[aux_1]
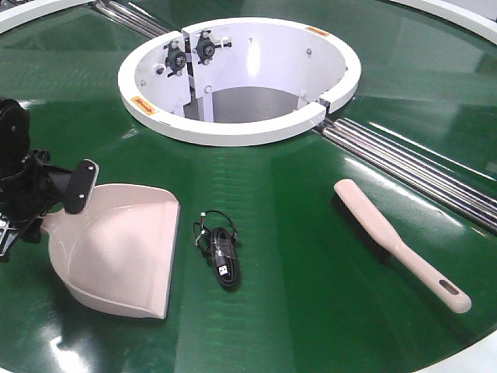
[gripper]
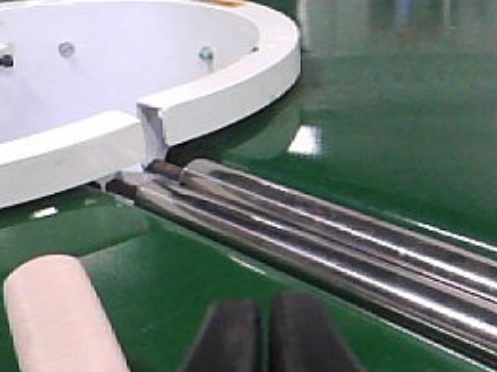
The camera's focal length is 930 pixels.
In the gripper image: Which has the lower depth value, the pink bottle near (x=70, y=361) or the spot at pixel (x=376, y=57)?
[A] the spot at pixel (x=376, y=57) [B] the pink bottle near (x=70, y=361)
B
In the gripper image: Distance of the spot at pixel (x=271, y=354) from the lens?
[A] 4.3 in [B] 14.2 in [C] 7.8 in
A
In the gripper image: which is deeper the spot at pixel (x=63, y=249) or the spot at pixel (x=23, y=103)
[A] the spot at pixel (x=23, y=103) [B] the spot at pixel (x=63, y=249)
A
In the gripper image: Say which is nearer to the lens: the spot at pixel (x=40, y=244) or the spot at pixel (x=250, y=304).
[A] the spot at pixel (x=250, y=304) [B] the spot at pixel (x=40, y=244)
A
